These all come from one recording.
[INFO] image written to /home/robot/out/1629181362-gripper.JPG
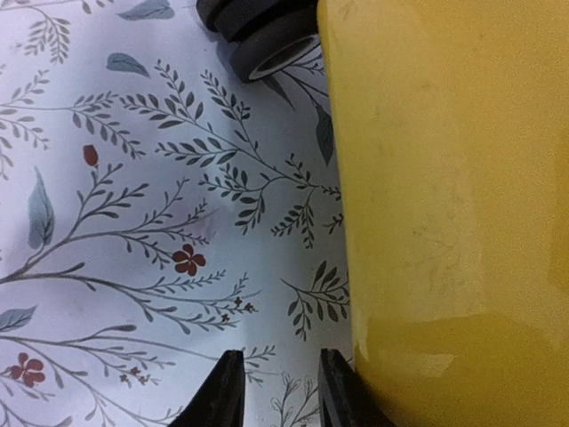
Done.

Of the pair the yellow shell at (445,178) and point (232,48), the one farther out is point (232,48).
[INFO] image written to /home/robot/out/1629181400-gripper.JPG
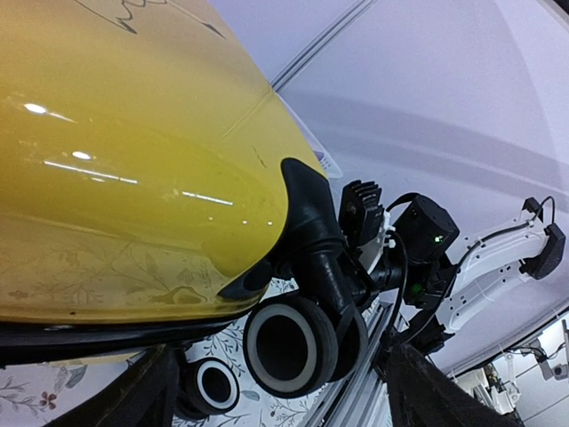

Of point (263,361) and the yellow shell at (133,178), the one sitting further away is point (263,361).
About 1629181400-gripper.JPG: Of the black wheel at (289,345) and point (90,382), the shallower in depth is the black wheel at (289,345).
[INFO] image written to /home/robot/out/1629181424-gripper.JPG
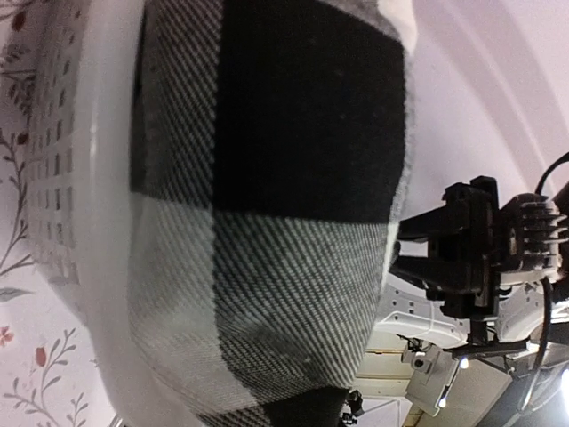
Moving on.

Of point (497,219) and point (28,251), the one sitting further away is point (497,219).
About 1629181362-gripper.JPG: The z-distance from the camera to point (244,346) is 14cm.
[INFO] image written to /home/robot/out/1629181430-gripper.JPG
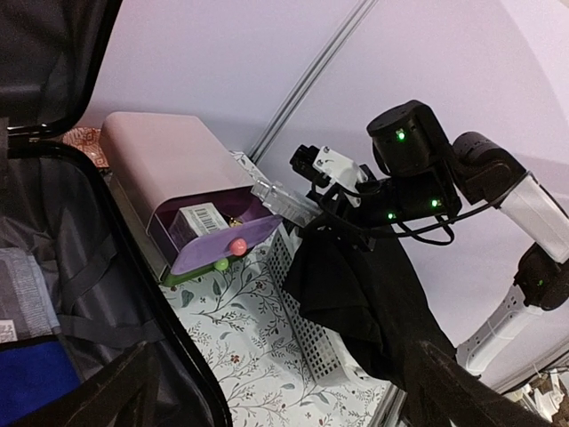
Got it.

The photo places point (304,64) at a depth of 76cm.
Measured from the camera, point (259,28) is 57cm away.
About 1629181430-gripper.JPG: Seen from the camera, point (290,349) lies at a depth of 46cm.
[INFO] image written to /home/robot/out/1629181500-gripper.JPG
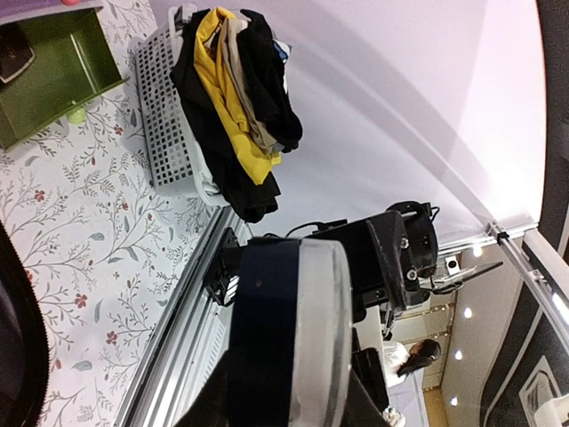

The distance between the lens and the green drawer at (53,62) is 27cm.
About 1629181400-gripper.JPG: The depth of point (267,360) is 14cm.
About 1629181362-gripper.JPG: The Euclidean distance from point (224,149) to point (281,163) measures 3cm.
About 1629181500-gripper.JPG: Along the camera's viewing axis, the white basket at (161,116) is 43cm out.
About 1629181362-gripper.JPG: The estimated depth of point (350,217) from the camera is 7cm.
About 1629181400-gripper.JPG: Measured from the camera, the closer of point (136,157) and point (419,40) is point (136,157).
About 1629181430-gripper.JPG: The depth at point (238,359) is 40cm.
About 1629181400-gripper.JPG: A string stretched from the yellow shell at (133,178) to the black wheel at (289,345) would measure 10cm.
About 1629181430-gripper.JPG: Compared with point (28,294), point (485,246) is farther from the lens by 39cm.
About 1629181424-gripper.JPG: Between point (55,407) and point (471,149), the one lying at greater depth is point (471,149).
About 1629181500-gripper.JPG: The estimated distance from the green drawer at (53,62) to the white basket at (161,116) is 19cm.
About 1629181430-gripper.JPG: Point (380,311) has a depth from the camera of 36cm.
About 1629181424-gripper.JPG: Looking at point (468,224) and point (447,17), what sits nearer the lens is point (468,224).
